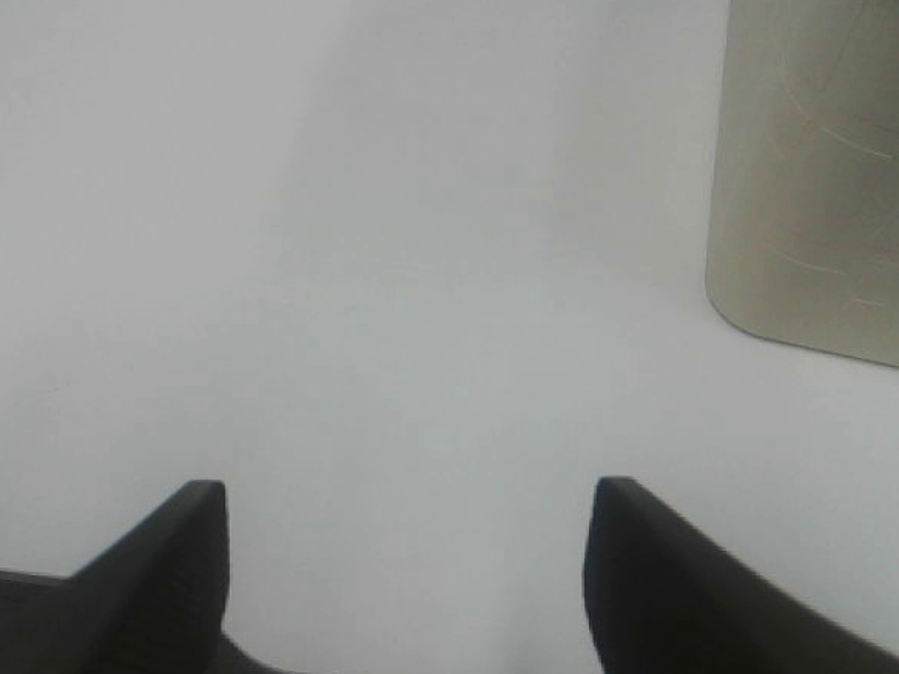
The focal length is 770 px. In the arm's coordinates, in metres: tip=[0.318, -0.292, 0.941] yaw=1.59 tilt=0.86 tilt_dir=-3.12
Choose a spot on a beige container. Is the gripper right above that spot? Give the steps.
Beige container: at (813, 162)
Where the gripper would land: (394, 668)
Error right in the picture ≈ 0.155 m
Error up in the picture ≈ 0.165 m
Picture right, in the arm's axes = (cos(yaw), sin(yaw)) = (cos(1.59), sin(1.59)) = (-0.019, 1.000)
Picture up, in the arm's axes = (-sin(yaw), cos(yaw)) = (-1.000, -0.019)
Move = error right × picture right + error up × picture up = 0.155 × (-0.019, 1.000) + 0.165 × (-1.000, -0.019) = (-0.168, 0.152) m
Target = tip + move = (0.318, -0.292) + (-0.168, 0.152) = (0.150, -0.140) m
Length of the move = √((-0.168)² + 0.152²) = 0.227 m
Lined up (within 0.02 m)? 0.227 ≥ 0.02, so no
